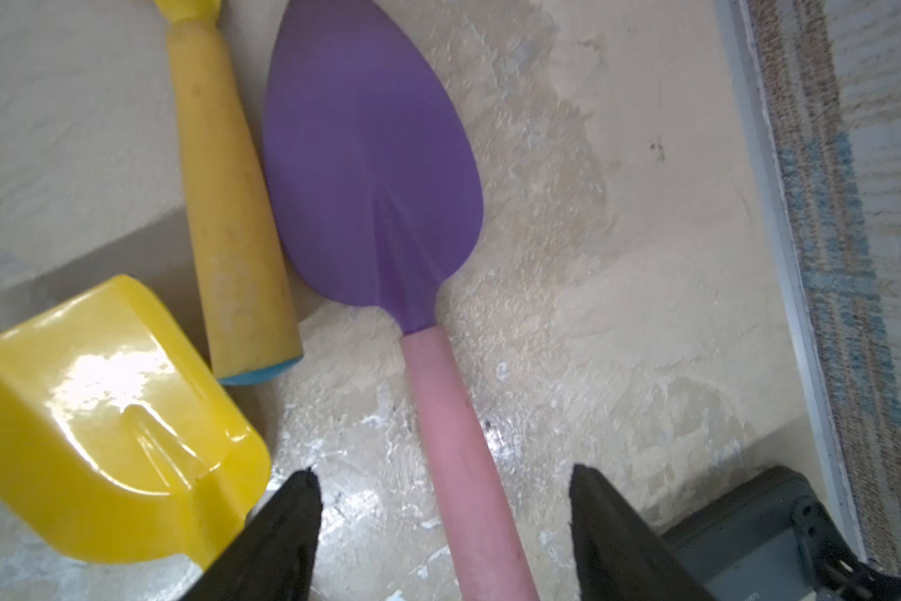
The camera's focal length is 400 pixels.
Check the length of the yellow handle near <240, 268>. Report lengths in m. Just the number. 0.104
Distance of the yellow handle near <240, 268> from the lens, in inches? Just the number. 4.7
